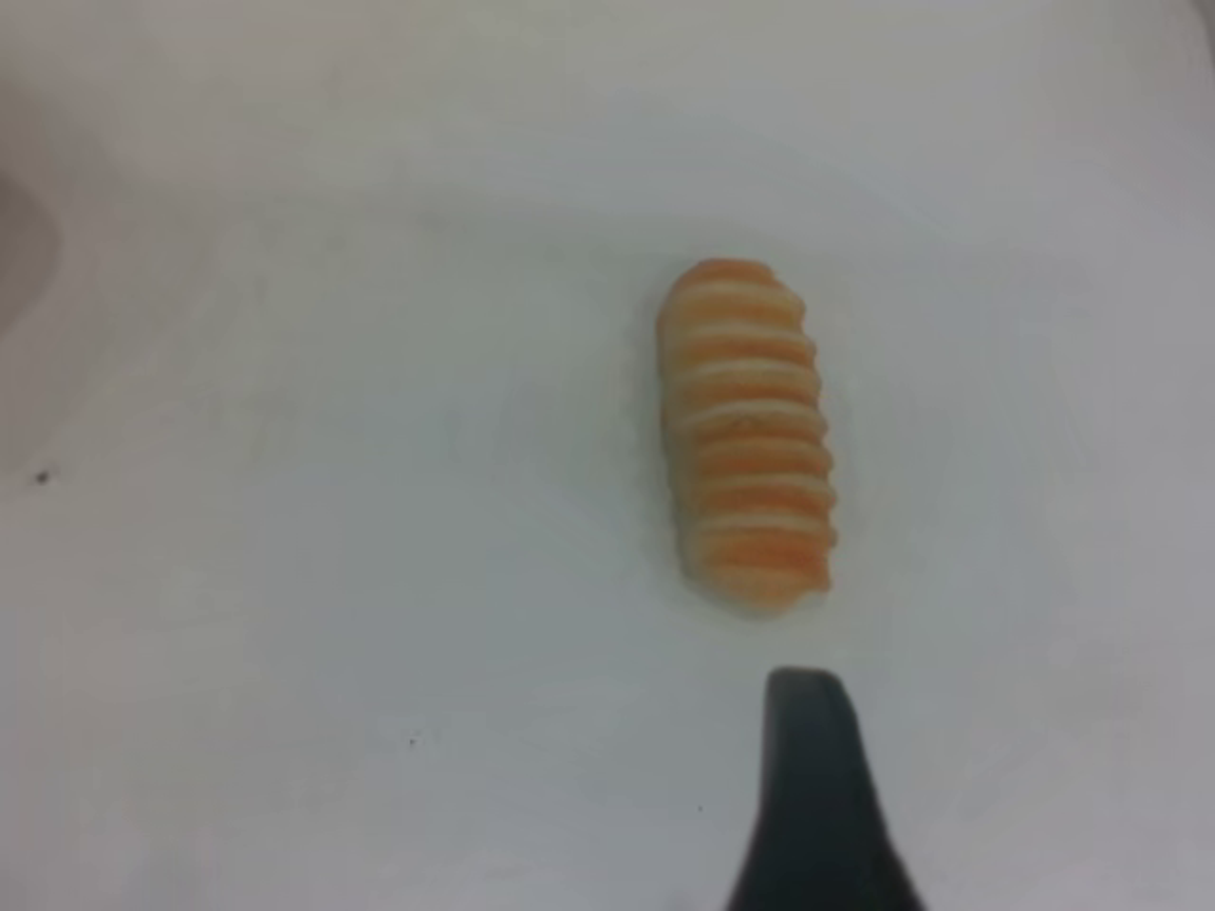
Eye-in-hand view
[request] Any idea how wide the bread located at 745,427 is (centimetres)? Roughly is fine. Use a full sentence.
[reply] Side to side, the width of the bread located at 745,427 is about 6 cm.
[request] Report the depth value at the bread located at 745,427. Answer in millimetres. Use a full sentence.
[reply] From where the picture was taken, the bread located at 745,427 is about 433 mm away.
